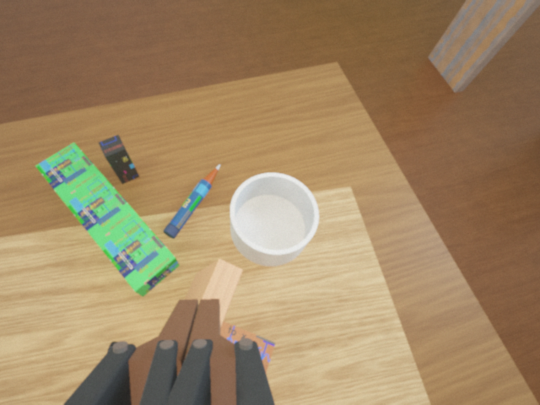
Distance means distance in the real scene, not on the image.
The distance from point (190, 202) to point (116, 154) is 9.8cm.
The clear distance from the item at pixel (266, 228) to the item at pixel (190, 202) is 4.1cm.
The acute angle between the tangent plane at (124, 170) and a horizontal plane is 90 deg.
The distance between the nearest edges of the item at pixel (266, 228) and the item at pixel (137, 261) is 6.7cm.
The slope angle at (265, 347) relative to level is 0 deg.
